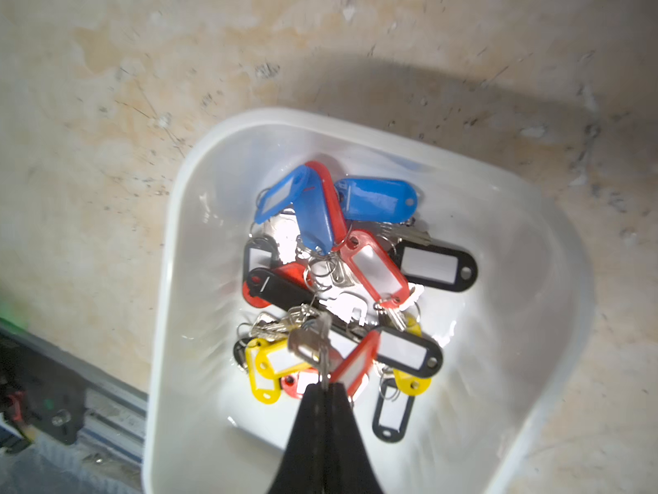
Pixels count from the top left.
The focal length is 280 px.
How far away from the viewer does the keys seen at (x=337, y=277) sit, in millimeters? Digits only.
168
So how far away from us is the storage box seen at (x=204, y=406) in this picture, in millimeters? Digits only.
194
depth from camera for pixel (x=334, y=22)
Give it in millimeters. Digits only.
145
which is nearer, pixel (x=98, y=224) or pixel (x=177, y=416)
pixel (x=177, y=416)
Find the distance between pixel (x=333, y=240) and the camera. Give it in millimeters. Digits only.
153
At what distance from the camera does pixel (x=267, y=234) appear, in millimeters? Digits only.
171
